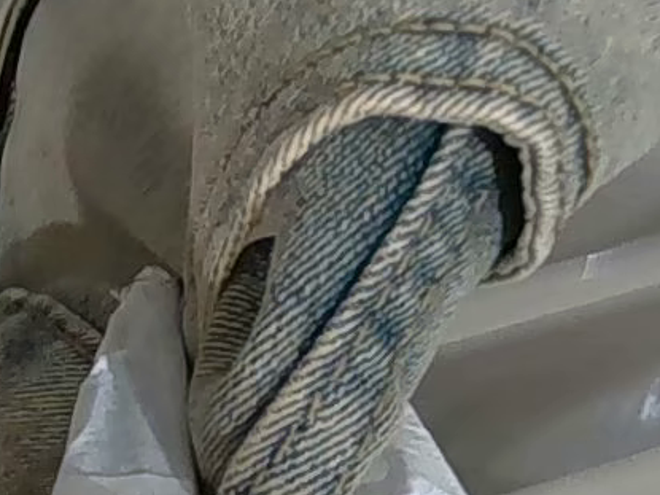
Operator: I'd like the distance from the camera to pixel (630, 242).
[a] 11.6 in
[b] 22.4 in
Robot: [a] 11.6 in
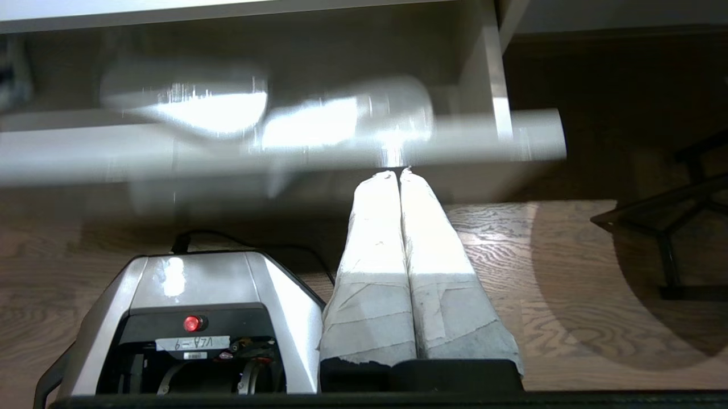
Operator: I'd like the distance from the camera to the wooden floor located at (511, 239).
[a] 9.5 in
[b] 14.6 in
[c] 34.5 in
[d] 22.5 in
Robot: [c] 34.5 in
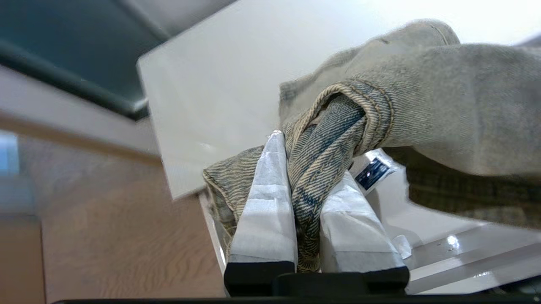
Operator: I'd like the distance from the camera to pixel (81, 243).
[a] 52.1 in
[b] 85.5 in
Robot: [a] 52.1 in
